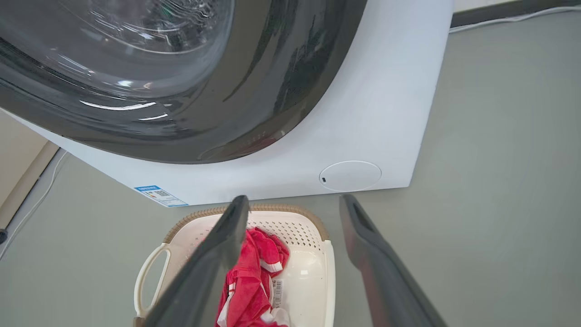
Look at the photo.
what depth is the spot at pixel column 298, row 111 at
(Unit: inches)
9.6

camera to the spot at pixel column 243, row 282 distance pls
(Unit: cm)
36.9

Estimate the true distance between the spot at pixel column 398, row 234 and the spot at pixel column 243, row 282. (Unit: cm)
29.2

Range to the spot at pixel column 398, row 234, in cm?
41.5

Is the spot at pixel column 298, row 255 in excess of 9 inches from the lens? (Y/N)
Y

